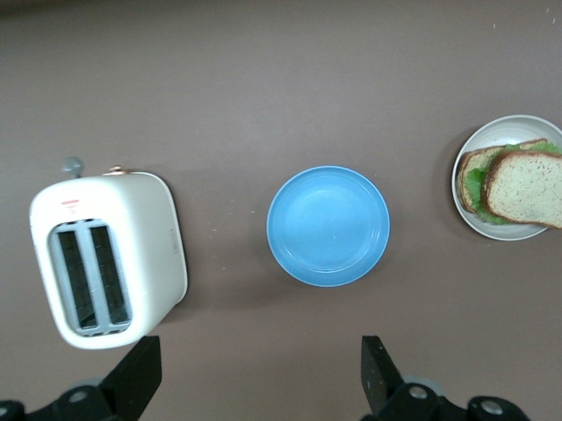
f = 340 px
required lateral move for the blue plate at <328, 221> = right
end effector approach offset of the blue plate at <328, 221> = 41 cm
